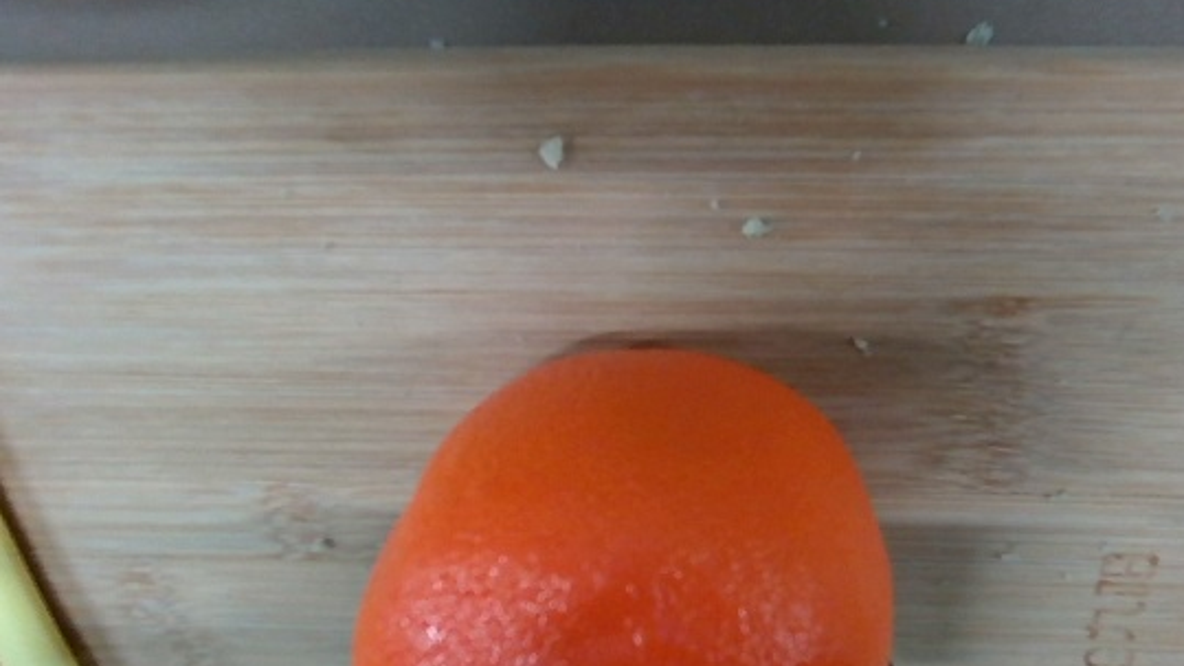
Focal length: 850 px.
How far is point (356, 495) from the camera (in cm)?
15.2
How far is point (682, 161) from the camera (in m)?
0.123
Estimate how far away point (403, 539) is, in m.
0.108
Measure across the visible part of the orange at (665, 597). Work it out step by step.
Real span ≈ 6.8 cm
Edges: (365, 597), (890, 597)
Span in the image = 890 − 365 = 525 px
